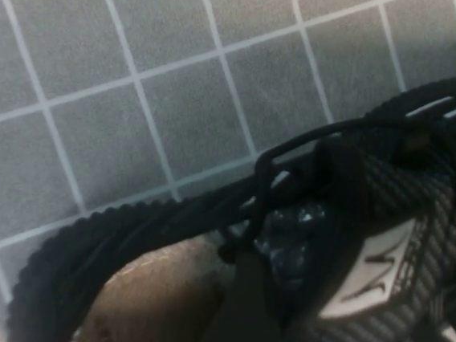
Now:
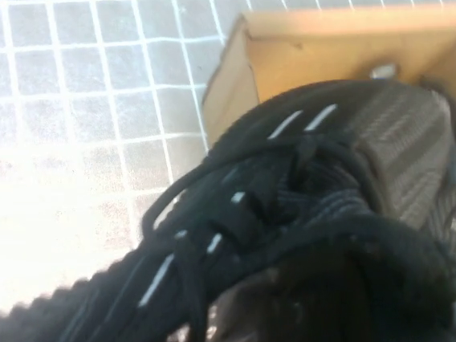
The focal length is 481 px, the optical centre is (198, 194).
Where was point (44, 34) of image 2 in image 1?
out of view
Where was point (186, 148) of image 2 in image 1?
out of view
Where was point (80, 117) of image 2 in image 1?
out of view
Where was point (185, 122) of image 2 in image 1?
out of view
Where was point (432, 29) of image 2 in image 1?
out of view
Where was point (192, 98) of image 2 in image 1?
out of view
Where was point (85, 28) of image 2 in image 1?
out of view
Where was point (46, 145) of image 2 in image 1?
out of view
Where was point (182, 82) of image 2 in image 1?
out of view
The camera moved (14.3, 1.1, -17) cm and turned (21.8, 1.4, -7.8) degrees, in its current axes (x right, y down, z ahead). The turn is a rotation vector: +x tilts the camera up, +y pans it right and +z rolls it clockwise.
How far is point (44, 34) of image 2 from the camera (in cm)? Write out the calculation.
Same point in image 1: out of view, so can't triangulate
Depth ~ 43.7 cm
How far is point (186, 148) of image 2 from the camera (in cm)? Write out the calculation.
Same point in image 1: out of view, so can't triangulate
Depth ~ 43.4 cm
